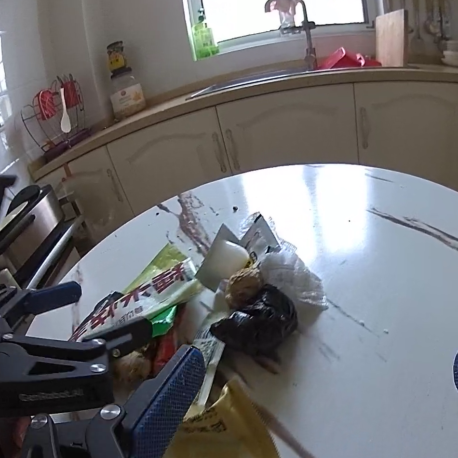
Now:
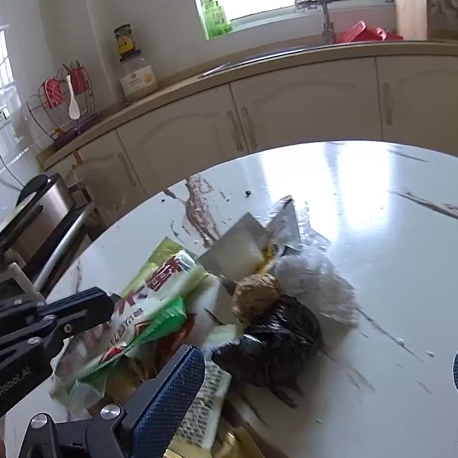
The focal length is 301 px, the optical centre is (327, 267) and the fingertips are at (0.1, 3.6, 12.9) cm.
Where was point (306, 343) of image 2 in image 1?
[284, 320]
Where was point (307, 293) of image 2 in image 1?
[285, 283]
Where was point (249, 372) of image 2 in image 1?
[240, 341]
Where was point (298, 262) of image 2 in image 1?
[278, 257]
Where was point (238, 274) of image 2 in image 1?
[230, 272]
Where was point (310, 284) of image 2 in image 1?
[287, 276]
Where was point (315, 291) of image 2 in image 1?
[291, 282]
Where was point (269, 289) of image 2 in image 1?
[255, 278]
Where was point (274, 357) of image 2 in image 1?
[260, 328]
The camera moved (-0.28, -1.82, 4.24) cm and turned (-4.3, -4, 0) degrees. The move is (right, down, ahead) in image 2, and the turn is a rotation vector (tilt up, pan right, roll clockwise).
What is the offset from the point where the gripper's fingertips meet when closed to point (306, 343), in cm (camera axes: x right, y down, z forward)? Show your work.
Match in image 1: (284, 320)
Lens distortion: small
Corrected for the turn = (284, 320) rotated by (4.3, 4, 0) degrees = (306, 297)
Disparity in y = 297 - 343 = -46 px
Pixels from centre = 297 - 267 = 30 px
Depth = (focal length * move down - pixels from centre * move ahead) / disparity = (301 * (-1.82) - 30 * 4.24) / (-46) = (-547.82 - 127.2) / (-46) = -675.02 / (-46) = 14.7 cm
Right of the camera = (x - centre x) * depth / focal length = (306 - 327) * 14.7 / 301 = -1.0 cm
Down from the camera = (y - centre y) * depth / focal length = (343 - 267) * 14.7 / 301 = 3.7 cm
Offset = (right, down, depth) - fingertips = (-1.0, 3.7, 14.7) - (0.1, 3.6, 12.9) = (-1.1, 0.1, 1.8) cm
Would closing now pinch that exact spot? no
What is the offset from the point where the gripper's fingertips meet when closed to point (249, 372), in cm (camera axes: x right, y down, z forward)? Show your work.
Match in image 1: (240, 341)
Lens distortion: small
Corrected for the turn = (240, 341) rotated by (4.3, 4, 0) degrees = (263, 316)
Disparity in y = 316 - 372 = -56 px
Pixels from centre = 316 - 267 = 49 px
Depth = (focal length * move down - pixels from centre * move ahead) / disparity = (301 * (-1.82) - 49 * 4.24) / (-56) = (-547.82 - 207.76) / (-56) = -755.58 / (-56) = 13.5 cm
Right of the camera: about -3.7 cm
Down from the camera: about 5.0 cm
Offset = (right, down, depth) - fingertips = (-3.7, 5.0, 13.5) - (0.1, 3.6, 12.9) = (-3.8, 1.4, 0.6) cm
Would closing now pinch that exact spot? maybe
